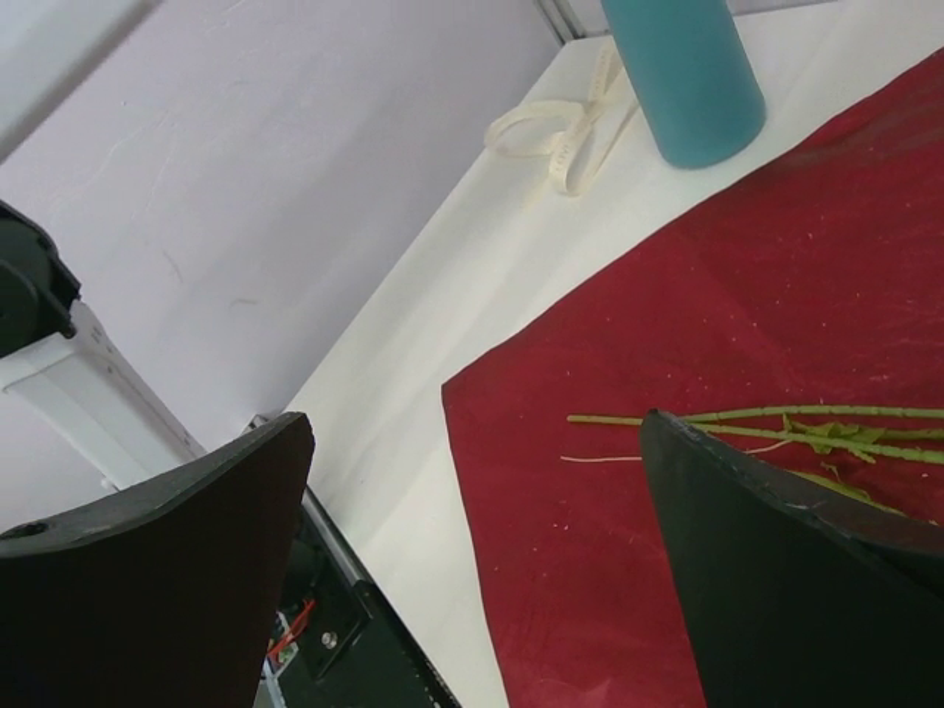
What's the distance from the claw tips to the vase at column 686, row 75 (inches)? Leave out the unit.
17.3

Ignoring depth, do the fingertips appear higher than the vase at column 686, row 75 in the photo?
no

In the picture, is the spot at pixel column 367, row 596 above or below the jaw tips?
below

